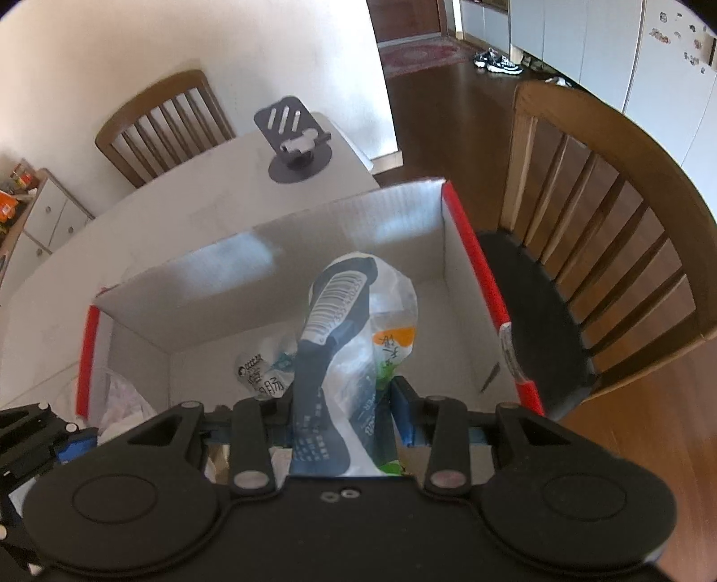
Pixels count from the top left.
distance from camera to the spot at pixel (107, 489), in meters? That's 0.043 meters.
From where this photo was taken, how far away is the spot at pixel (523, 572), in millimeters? 33 millimeters.
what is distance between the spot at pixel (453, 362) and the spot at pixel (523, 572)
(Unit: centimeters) Around 19.9 centimeters, point to point.
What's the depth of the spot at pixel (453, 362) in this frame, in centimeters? 22.8 centimeters or so.
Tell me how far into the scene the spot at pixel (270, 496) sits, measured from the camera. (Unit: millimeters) Approximately 53 millimeters.
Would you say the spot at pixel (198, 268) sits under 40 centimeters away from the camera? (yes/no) Yes
